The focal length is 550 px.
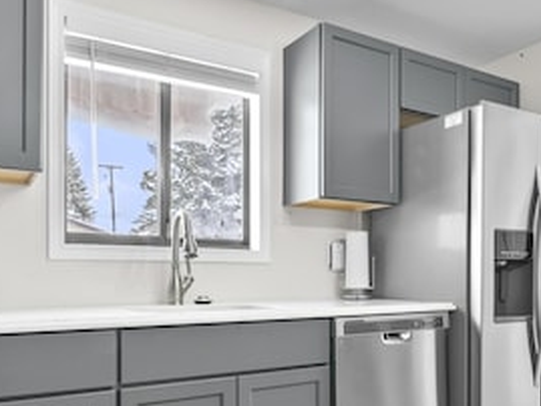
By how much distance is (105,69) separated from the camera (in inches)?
102

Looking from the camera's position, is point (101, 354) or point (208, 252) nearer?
point (101, 354)

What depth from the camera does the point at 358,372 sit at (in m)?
2.19

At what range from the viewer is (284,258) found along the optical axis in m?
2.89

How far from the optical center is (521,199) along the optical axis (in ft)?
8.42

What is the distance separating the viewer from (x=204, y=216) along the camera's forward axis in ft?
9.15

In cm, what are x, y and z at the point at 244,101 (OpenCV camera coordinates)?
(-13, -51, 296)

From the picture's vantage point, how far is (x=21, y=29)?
2006mm

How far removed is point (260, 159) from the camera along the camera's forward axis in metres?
2.90

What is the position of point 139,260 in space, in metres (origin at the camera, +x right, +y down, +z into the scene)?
(-0.59, 0.27, 2.49)

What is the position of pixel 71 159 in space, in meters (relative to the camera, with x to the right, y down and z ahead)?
(-0.88, -0.18, 2.49)

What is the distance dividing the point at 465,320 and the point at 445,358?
7.8 inches

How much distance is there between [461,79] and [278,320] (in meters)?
1.96

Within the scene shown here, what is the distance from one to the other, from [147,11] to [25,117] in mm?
945

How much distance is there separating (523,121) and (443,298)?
0.89 meters

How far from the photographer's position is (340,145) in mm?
2755

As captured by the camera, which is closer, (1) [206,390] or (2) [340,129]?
(1) [206,390]

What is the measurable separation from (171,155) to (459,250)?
1.44 m

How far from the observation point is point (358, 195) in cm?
277

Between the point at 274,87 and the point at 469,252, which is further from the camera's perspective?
the point at 274,87

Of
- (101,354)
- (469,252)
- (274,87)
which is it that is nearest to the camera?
(101,354)

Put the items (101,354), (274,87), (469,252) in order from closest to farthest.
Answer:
(101,354) < (469,252) < (274,87)

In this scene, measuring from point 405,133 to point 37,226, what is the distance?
1834 mm
